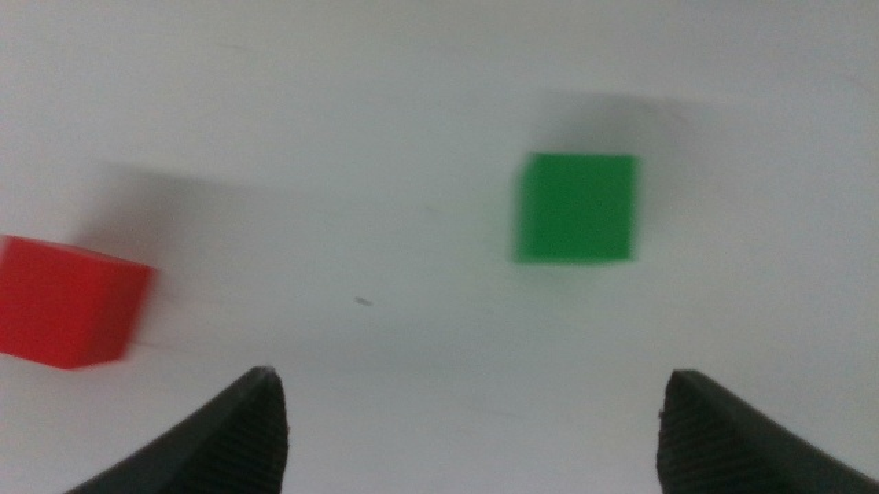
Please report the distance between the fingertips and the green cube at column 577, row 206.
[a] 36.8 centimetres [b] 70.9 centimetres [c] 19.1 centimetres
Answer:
c
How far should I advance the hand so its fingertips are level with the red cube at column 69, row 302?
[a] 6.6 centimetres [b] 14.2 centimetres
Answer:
b
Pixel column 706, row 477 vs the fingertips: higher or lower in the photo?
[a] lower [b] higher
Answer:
a
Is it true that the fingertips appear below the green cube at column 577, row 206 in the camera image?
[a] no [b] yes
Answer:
b
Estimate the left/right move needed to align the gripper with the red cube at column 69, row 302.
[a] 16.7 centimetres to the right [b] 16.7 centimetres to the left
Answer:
b
